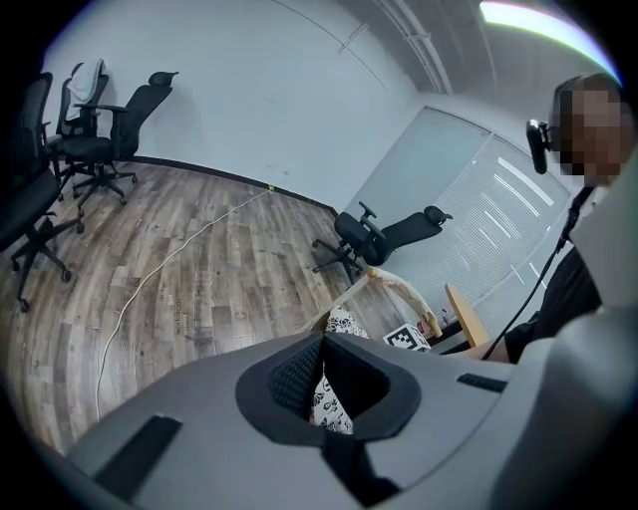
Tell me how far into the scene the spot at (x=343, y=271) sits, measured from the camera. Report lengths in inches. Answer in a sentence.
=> Relative to the camera, the spot at (x=343, y=271) sits at a depth of 64.4 in.
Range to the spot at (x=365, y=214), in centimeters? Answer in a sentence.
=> The camera sees the spot at (x=365, y=214) at a depth of 154.6 cm.
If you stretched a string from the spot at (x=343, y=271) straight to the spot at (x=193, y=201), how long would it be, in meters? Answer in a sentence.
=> In the real scene, the spot at (x=343, y=271) and the spot at (x=193, y=201) are separated by 1.644 m, point to point.
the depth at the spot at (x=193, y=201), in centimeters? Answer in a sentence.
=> The range from the camera to the spot at (x=193, y=201) is 107.8 cm.
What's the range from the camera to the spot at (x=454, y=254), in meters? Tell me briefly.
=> The spot at (x=454, y=254) sits 1.303 m from the camera.
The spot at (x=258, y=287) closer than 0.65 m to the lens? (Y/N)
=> N
